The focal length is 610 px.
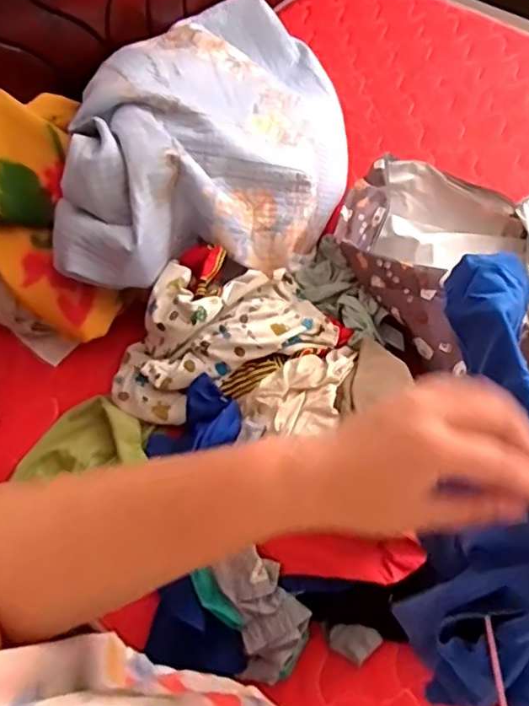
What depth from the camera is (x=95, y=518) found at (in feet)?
1.191

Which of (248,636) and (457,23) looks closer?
(248,636)

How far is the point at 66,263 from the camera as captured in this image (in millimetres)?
1098

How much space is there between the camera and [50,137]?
122.6 cm

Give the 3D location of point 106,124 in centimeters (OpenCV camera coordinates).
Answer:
(-27.6, -40.9, 107.0)

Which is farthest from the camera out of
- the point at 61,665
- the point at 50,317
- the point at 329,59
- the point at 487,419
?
the point at 329,59

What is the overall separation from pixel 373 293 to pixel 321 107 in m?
0.572

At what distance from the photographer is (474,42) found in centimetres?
153.4

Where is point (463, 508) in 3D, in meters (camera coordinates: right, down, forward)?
(0.109, 0.082, 0.331)

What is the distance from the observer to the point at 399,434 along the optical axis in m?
0.325

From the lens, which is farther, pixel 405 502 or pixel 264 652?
pixel 264 652

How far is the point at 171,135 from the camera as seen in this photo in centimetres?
110.0

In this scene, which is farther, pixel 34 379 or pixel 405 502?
pixel 34 379

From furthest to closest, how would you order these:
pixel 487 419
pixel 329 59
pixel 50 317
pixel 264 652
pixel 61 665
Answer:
1. pixel 329 59
2. pixel 50 317
3. pixel 264 652
4. pixel 61 665
5. pixel 487 419

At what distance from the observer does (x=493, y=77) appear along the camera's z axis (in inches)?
58.57

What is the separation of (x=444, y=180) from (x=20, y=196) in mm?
869

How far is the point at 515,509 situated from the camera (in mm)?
328

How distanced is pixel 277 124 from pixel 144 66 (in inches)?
11.16

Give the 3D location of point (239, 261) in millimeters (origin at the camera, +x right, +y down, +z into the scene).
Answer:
(-44, -185, 1190)

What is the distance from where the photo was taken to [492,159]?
1371mm

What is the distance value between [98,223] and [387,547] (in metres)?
0.708

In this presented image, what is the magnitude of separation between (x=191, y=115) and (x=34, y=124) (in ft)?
1.094

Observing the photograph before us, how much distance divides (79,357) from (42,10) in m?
0.702
